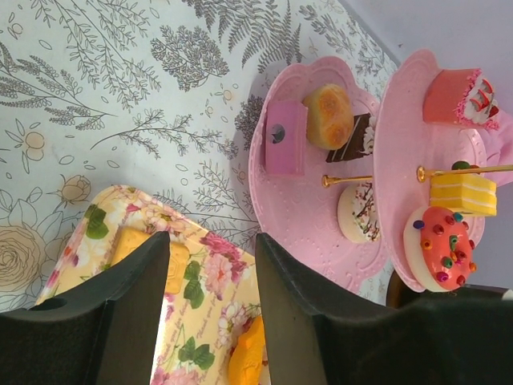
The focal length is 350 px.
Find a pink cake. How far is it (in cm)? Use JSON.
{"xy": [460, 103], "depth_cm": 27.9}
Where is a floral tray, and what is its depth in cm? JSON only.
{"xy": [210, 312], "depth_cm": 27.9}
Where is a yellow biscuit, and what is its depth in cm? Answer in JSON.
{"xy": [132, 237], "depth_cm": 23.2}
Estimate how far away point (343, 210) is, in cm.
37.8
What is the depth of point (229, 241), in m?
0.301
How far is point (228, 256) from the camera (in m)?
0.290
